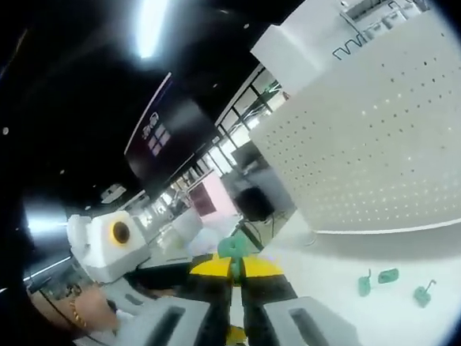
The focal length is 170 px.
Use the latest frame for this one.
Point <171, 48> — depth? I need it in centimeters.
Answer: 172.1 centimetres
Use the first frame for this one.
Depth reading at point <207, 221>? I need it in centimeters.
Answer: 87.4 centimetres
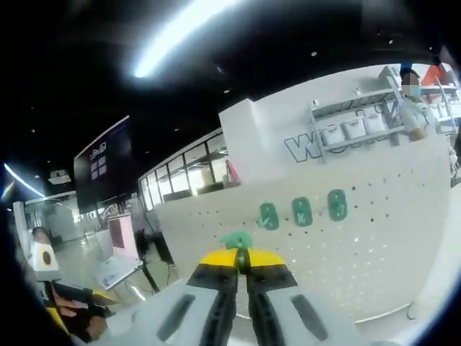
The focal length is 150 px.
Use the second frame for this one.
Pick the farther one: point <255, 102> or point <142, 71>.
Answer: point <255, 102>
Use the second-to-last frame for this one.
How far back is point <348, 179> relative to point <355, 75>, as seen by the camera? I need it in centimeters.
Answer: 11.3 centimetres
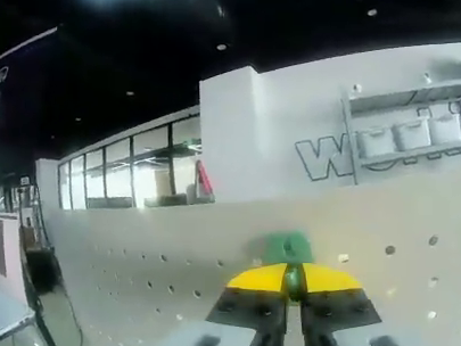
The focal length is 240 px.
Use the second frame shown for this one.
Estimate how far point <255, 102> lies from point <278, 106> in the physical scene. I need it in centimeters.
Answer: 49.3 centimetres
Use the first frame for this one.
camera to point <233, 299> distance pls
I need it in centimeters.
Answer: 39.7 centimetres
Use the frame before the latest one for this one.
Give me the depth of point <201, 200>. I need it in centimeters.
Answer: 29.8 centimetres
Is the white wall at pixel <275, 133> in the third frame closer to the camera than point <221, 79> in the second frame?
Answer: no
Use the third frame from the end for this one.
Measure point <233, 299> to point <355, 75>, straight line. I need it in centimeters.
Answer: 60.7 centimetres
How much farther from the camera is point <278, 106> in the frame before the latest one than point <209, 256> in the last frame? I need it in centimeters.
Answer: 238.4 centimetres
